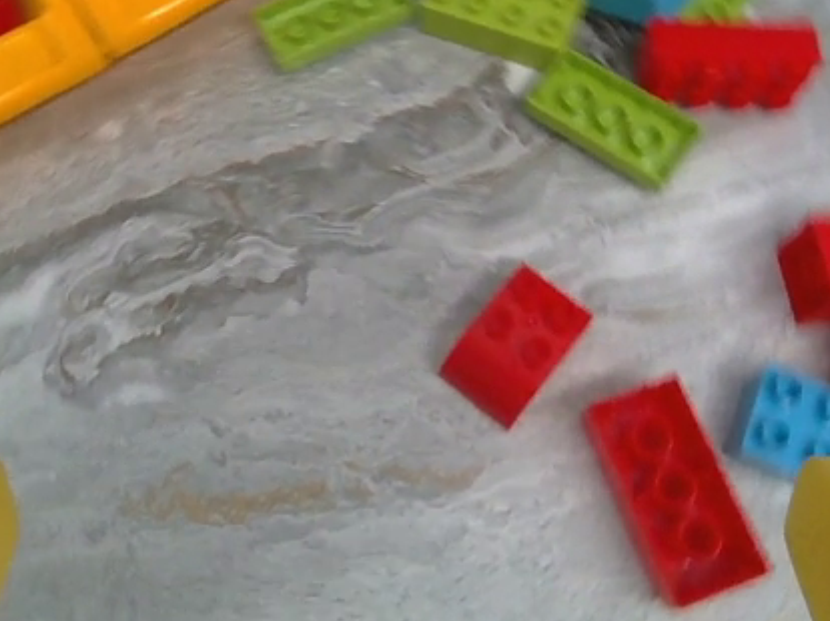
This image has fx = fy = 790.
To be at the red lego at 694,539, must the lime green brick at 361,3 go farther from the camera or closer to it?

closer

Compared to the lime green brick at 361,3, does the red lego at 694,539 lie to the left or the right in this wrist-camera image?

right

Is the width of the red lego at 694,539 too great for fingers that open to 2 cm?

Yes.

Direction in the image for moving the lime green lego at 628,129 to the blue brick at 792,415? Answer up or down.

down

Someone wants to drag the blue brick at 792,415 to the lime green brick at 361,3. Do they drag it right or left in the picture?

left

For the lime green lego at 628,129 to reach the location of the lime green brick at 361,3, what distances along the camera's left/right, up/down and forward/back are needed? [cm] Roughly is fine.

left 11, up 6, forward 4

In the image, should the blue brick at 792,415 move up or down to reach the red lego at 694,539?

down

